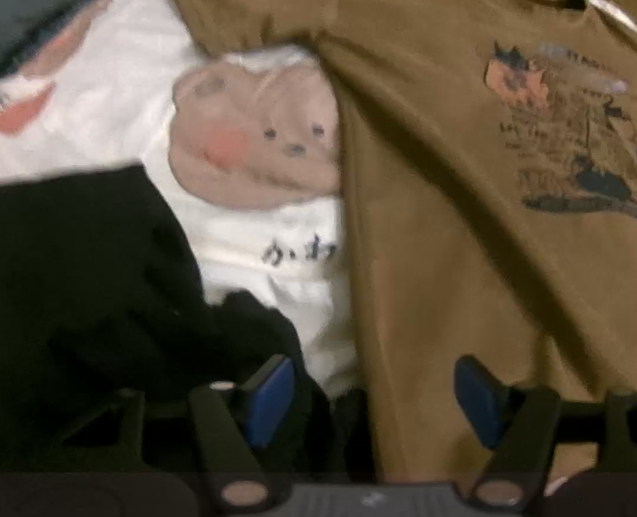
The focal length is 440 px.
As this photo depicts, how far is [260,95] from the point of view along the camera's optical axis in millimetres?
354

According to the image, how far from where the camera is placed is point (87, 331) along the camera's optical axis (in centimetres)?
14.3

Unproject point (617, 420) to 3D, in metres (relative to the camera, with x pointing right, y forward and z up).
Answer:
(0.061, 0.069, -0.034)

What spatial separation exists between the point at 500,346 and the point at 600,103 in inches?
13.54

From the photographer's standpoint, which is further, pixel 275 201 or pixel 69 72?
pixel 69 72

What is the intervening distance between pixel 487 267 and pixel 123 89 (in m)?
0.349

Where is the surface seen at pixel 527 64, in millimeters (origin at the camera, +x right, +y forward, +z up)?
(229, 411, 222)

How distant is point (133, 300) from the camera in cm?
16.4

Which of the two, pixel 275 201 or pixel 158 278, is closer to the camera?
pixel 158 278

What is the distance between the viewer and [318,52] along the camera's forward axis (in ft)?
1.208

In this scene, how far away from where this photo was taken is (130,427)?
8.0cm

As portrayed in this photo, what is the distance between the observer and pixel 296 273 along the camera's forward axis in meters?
0.289

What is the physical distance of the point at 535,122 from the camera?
371 millimetres

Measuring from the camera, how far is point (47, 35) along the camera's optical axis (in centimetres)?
37.9

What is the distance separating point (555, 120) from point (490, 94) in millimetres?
74

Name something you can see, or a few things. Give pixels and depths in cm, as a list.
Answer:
- cream patterned bedsheet (112, 72): 36.0 cm
- black garment (54, 294): 14.2 cm
- brown T-shirt (469, 200): 31.0 cm

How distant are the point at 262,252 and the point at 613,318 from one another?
0.274 m

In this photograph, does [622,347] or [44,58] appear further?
[44,58]
